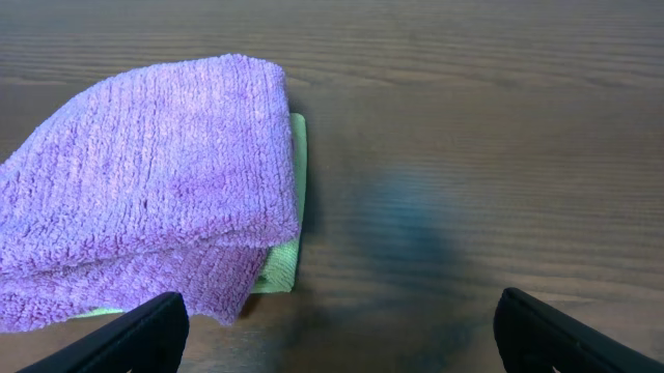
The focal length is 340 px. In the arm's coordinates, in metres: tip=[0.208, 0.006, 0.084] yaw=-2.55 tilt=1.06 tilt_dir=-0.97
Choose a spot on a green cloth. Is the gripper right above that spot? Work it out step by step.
Green cloth: at (275, 281)
Going straight down, the gripper lands at: (332, 356)
Offset right in the image ≈ -0.032 m
Offset up in the image ≈ 0.036 m
Image right, in the arm's axes = (cos(yaw), sin(yaw)) = (cos(-2.55), sin(-2.55)) = (-0.830, -0.558)
Image up, in the arm's axes = (-sin(yaw), cos(yaw)) = (0.558, -0.830)
Move = offset right · image right + offset up · image up = -0.032 · (-0.830, -0.558) + 0.036 · (0.558, -0.830) = (0.047, -0.012) m
Target = tip + move = (0.208, 0.006) + (0.047, -0.012) = (0.255, -0.006) m
Length of the move = √(0.047² + (-0.012)²) = 0.049 m
Lined up (within 0.02 m)? 0.049 ≥ 0.02, so no
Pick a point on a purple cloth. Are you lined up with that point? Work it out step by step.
Purple cloth: at (148, 210)
Going straight down, the gripper lands at: (332, 356)
Offset right in the image ≈ -0.084 m
Offset up in the image ≈ 0.051 m
Image right, in the arm's axes = (cos(yaw), sin(yaw)) = (cos(-2.55), sin(-2.55)) = (-0.830, -0.558)
Image up, in the arm's axes = (-sin(yaw), cos(yaw)) = (0.558, -0.830)
Move = offset right · image right + offset up · image up = -0.084 · (-0.830, -0.558) + 0.051 · (0.558, -0.830) = (0.098, 0.005) m
Target = tip + move = (0.208, 0.006) + (0.098, 0.005) = (0.306, 0.011) m
Length of the move = √(0.098² + 0.005²) = 0.098 m
Lined up (within 0.02 m)? 0.098 ≥ 0.02, so no
